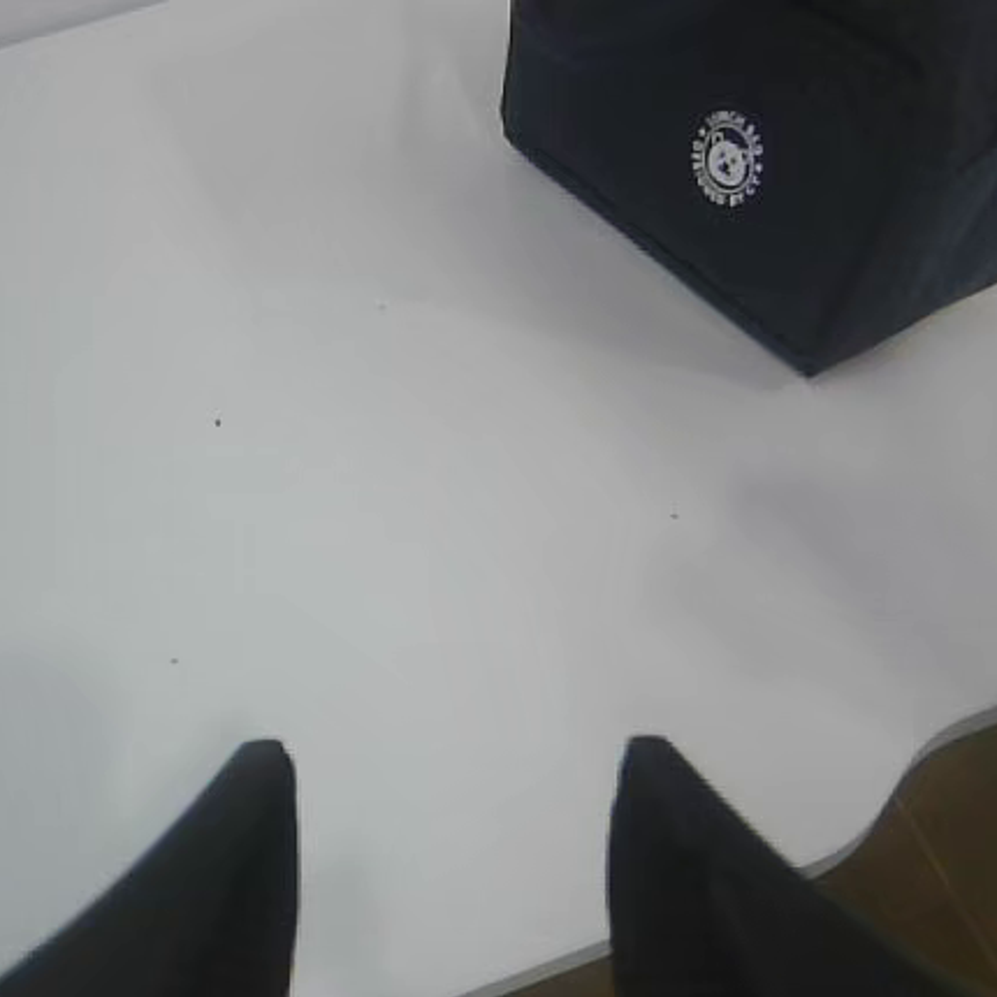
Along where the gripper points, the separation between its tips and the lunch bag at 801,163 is 10.2 in.
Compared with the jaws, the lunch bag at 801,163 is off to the right.
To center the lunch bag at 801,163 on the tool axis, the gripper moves 4.2 in right and 2.0 in up.
